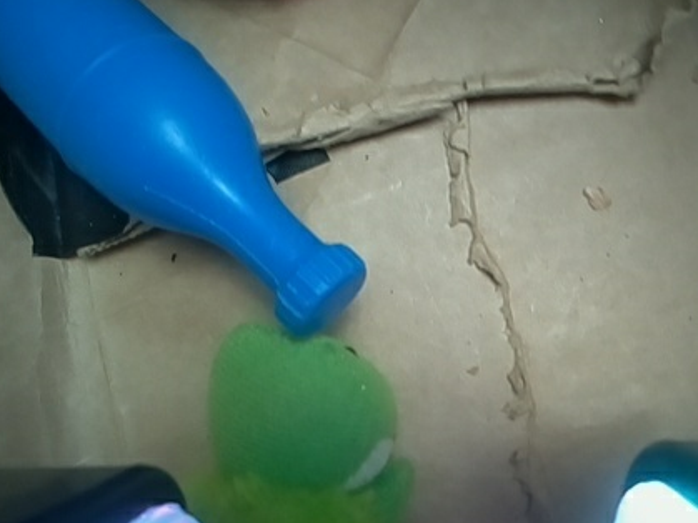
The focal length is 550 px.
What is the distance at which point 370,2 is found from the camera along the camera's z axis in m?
0.135

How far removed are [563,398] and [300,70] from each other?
0.317 ft

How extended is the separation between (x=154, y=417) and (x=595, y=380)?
99 millimetres

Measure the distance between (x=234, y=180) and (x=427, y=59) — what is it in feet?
0.190

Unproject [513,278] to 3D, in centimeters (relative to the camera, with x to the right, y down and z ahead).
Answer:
(3.7, 0.4, 12.1)

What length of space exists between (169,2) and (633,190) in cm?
12.2

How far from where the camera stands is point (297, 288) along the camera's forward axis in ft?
0.318

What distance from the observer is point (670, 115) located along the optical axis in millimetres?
121

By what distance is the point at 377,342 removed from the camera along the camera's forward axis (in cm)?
12.2

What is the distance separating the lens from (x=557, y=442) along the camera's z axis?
0.113 meters

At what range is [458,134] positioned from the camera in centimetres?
12.7

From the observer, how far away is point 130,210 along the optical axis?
0.362 ft

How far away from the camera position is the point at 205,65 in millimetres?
113

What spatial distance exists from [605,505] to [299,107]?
0.369ft

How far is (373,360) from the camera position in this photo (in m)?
0.121

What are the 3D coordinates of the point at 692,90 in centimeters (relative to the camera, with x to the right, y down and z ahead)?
(7.8, -4.0, 12.1)

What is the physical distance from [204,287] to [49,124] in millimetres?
46

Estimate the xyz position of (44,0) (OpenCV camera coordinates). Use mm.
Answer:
(-62, -53, 113)
